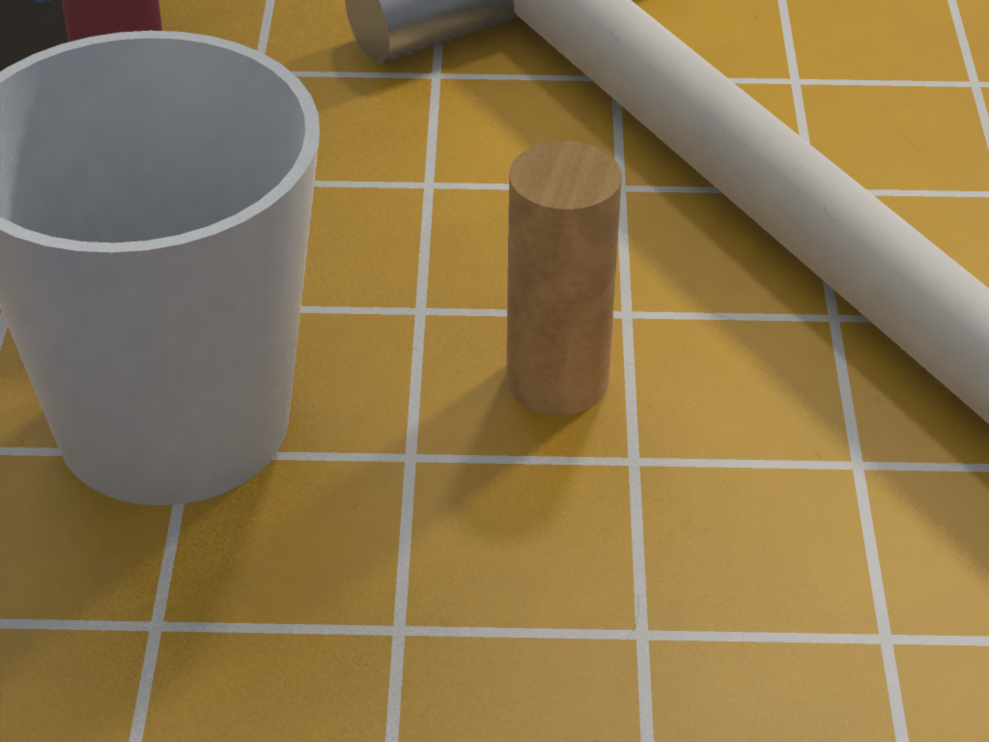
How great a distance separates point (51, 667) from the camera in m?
0.428

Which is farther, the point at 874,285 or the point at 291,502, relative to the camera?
the point at 874,285

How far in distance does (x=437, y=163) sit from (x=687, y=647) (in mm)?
182

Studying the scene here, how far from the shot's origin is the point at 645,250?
0.532 meters

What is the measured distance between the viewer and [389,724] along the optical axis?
418mm

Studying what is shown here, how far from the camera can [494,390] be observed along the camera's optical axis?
19.37 inches

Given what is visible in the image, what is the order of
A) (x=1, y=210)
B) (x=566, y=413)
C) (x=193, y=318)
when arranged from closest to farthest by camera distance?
(x=193, y=318)
(x=1, y=210)
(x=566, y=413)

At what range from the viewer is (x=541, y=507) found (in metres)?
0.463

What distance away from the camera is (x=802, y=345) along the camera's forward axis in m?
0.505

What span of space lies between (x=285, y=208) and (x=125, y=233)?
79mm

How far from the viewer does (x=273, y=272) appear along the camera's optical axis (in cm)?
42.5

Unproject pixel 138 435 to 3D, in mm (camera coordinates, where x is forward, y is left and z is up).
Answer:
(442, 78, -14)

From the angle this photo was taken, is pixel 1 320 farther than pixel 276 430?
Yes

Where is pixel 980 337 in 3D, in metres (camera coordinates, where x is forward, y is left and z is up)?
(0.472, -0.114, 0.008)

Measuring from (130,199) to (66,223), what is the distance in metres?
0.017

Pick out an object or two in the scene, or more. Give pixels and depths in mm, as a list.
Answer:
- cup (167, 317): 414 mm

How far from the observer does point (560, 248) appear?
1.478 ft
